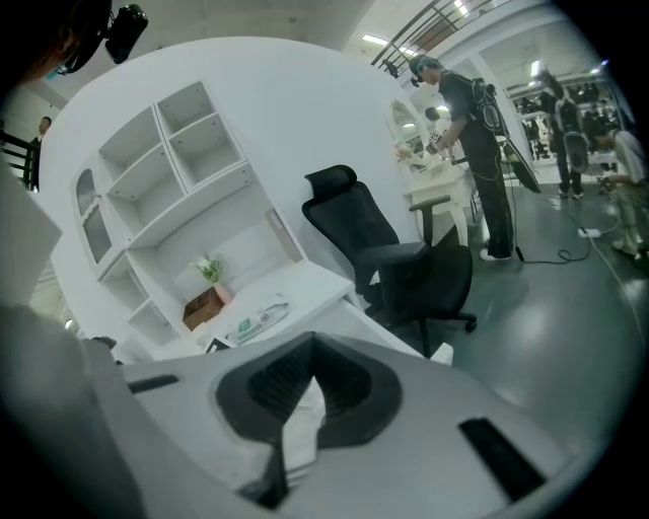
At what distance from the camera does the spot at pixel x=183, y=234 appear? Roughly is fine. About 26 in.
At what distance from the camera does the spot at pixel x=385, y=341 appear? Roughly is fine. About 9 in.
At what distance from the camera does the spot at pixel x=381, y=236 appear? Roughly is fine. About 35 in.
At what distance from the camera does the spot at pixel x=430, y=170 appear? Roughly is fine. About 40 in.
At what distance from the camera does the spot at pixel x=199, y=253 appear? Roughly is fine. About 28 in.
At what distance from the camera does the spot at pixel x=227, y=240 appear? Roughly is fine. About 29 in.
